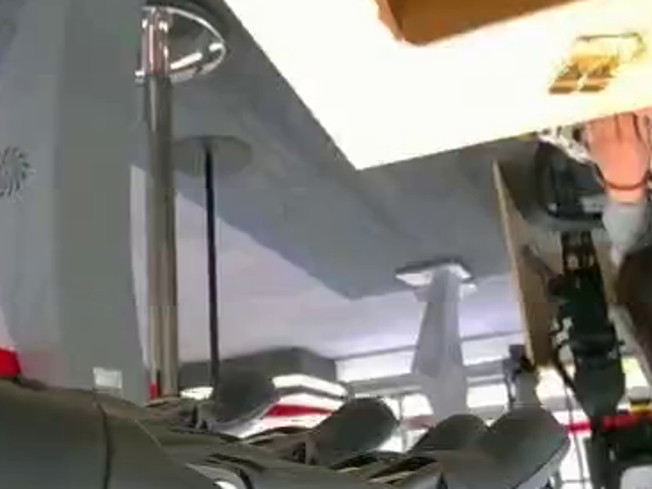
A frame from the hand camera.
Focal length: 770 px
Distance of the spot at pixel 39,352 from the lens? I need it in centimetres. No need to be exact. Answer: 115
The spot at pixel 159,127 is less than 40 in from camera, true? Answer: no
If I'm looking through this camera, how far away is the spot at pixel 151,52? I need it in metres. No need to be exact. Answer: 1.79
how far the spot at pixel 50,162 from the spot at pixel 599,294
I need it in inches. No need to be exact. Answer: 57
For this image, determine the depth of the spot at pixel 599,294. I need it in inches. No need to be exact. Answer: 80
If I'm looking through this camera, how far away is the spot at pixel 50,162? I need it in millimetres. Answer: 1226
